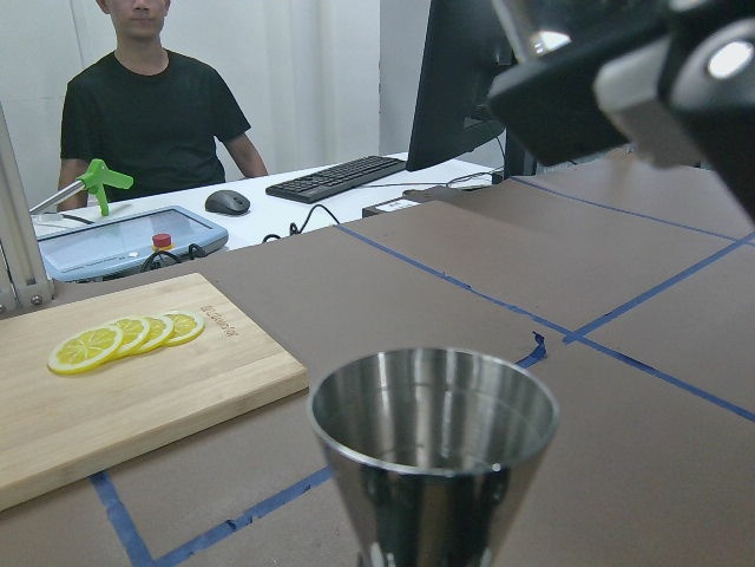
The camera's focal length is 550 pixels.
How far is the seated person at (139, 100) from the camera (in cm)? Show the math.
Actual span ≈ 49.4 cm
Edge pixels: (64, 100), (236, 100)
Span in the image = 236 - 64 = 172 px
Distance from the camera = focal length · actual span / span in the image = 550 · 49.4 / 172 = 158.0 cm
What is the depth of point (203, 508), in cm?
33.0
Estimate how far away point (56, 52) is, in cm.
209.8
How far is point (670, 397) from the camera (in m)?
0.432
